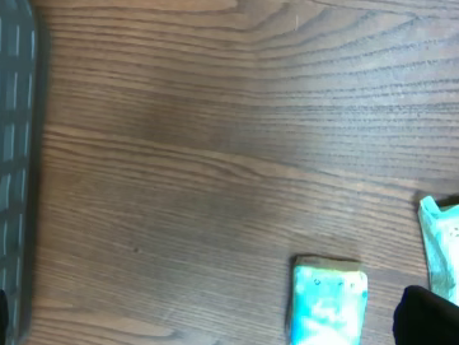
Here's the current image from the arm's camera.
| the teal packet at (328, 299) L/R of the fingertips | Right |
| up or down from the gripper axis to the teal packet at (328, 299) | Down |
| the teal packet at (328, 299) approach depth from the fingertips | 158 millimeters |
